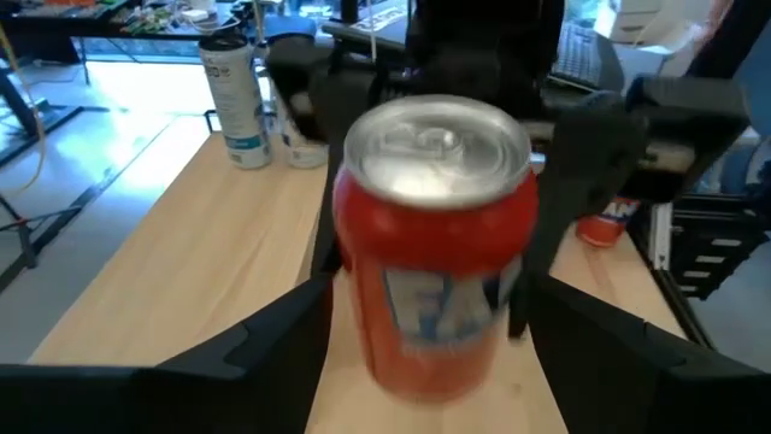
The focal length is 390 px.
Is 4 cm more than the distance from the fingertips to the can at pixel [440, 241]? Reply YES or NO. YES
